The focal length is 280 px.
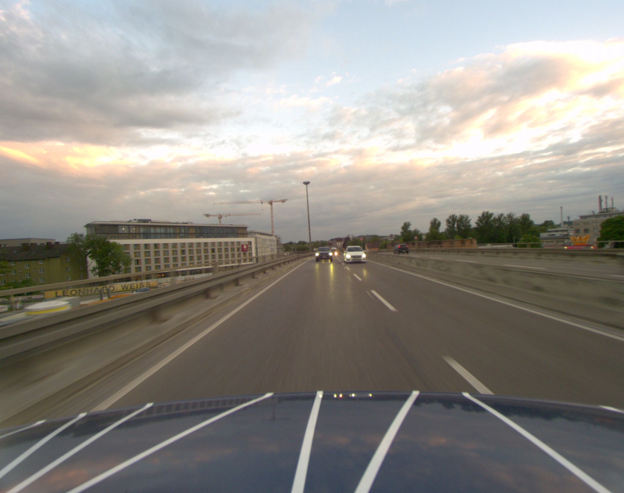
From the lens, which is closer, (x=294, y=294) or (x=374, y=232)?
(x=294, y=294)

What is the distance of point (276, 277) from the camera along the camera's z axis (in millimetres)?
15387

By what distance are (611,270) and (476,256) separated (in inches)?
560

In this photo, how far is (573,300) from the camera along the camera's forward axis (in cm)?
612

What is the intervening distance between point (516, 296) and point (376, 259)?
71.8 feet

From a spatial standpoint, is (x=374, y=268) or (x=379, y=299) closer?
(x=379, y=299)

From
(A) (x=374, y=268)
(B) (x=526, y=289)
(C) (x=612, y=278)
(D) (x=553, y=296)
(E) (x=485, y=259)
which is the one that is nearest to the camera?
(D) (x=553, y=296)

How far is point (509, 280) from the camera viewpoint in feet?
27.6

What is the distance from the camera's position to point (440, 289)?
386 inches

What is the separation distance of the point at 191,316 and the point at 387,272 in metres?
12.1

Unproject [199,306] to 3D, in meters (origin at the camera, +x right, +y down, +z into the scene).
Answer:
(-2.97, 1.58, 7.59)

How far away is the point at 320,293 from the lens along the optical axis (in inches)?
394

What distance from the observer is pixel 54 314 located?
22.0 m

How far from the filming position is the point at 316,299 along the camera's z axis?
8.82 m

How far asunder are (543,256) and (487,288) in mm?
14415

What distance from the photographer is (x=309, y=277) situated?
15382 mm

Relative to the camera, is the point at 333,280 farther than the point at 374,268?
No

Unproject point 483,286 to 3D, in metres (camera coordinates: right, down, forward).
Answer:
(5.85, 1.36, 9.44)

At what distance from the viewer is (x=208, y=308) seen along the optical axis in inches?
290

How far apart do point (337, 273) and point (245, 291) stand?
7869mm

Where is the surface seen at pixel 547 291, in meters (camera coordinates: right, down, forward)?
(5.89, 1.12, 6.89)

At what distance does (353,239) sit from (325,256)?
1773 cm

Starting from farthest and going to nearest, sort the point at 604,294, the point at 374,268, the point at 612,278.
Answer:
the point at 374,268
the point at 612,278
the point at 604,294
